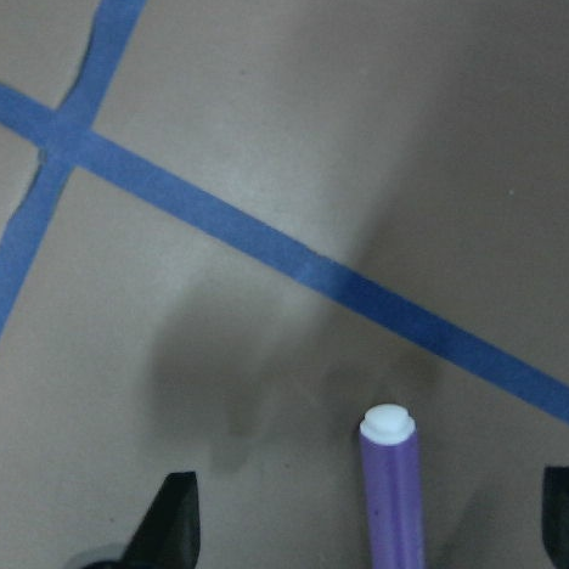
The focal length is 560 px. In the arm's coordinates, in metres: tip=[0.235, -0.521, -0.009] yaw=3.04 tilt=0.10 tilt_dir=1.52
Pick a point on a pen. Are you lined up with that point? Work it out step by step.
Pen: pixel (393, 489)
Spot straight below the gripper: (366, 481)
Gap right in the picture ≈ 0.007 m
Gap up in the picture ≈ 0.000 m
Picture right, in the arm's axes = (cos(yaw), sin(yaw)) = (cos(3.04), sin(3.04)) = (-0.995, 0.101)
Picture up, in the arm's axes = (-sin(yaw), cos(yaw)) = (-0.101, -0.995)
Move = gap right * picture right + gap up * picture up = 0.007 * (-0.995, 0.101) + 0.000 * (-0.101, -0.995) = (-0.007, 0.001) m
Target = tip + move = (0.235, -0.521) + (-0.007, 0.001) = (0.228, -0.520) m
Distance to move = sqrt((-0.007)^2 + 0.001^2) = 0.007 m
Lined up (within 0.02 m)? 0.007 < 0.02, so yes
